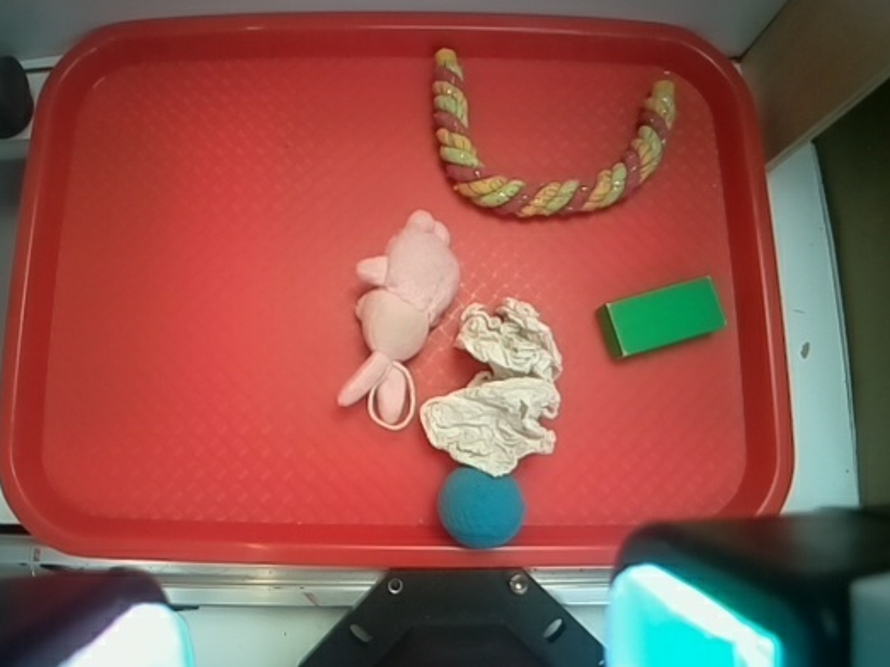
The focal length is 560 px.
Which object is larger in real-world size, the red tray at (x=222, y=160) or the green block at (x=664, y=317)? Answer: red tray
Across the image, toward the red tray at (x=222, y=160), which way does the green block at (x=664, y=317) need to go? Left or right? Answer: left
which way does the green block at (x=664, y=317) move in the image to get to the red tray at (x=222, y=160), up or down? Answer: up
